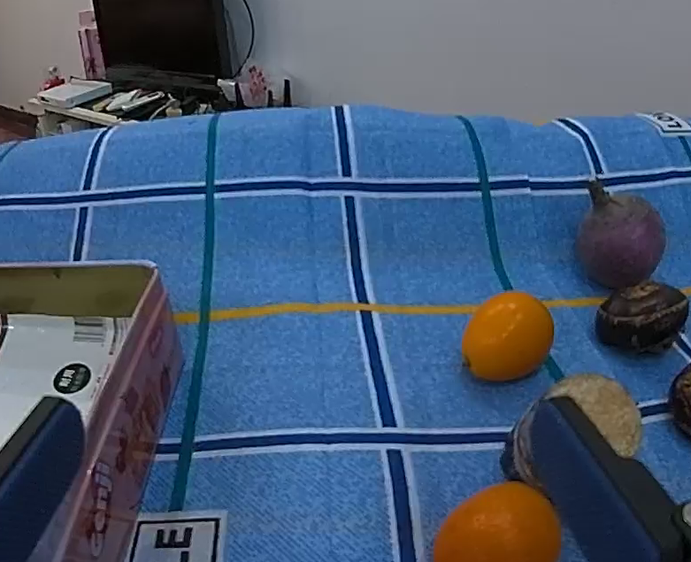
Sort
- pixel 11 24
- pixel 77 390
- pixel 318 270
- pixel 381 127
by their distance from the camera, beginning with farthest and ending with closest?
1. pixel 11 24
2. pixel 381 127
3. pixel 318 270
4. pixel 77 390

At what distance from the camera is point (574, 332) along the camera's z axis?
0.811 ft

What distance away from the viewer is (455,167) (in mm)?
304

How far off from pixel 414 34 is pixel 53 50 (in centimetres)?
227.0

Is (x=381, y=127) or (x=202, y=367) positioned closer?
(x=202, y=367)

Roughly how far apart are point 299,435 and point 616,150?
0.258 meters

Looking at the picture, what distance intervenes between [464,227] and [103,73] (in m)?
2.272

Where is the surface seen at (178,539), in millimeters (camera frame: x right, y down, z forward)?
(-55, 89, 164)

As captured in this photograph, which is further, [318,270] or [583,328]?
[318,270]

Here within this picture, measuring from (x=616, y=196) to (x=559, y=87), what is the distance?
41.50 inches

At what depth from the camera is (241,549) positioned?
0.160 meters

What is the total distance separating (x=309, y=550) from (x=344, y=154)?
21.8 cm

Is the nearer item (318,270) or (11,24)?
(318,270)

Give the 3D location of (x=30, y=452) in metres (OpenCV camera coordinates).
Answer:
(-0.056, 0.032, 0.082)

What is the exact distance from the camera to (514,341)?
213mm

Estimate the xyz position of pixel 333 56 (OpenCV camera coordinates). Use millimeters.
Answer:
(-28, -660, 1500)

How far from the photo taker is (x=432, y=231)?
29.8 cm

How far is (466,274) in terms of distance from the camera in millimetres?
286

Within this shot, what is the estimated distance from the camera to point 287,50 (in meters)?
1.587

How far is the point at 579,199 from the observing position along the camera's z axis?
0.975 ft

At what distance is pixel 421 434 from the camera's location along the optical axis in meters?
0.200

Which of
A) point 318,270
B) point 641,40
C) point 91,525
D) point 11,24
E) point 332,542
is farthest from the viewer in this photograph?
point 11,24

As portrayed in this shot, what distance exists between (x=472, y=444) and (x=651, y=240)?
148 mm
